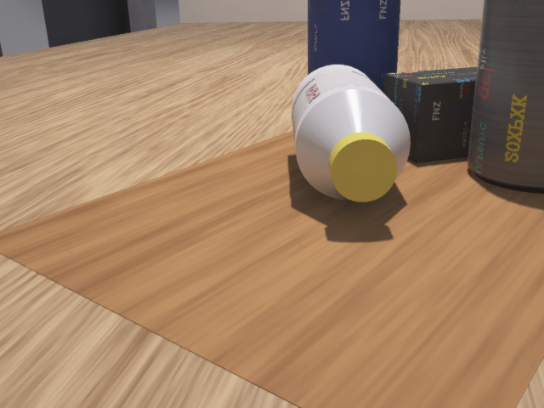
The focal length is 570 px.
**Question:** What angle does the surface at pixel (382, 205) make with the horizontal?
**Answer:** 0 deg

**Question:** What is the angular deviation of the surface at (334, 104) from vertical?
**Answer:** 51 deg

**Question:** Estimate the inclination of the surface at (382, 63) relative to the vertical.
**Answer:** 0 deg

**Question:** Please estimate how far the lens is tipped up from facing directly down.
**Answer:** 69 deg

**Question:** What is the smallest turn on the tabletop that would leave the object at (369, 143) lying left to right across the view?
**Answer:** 90 deg

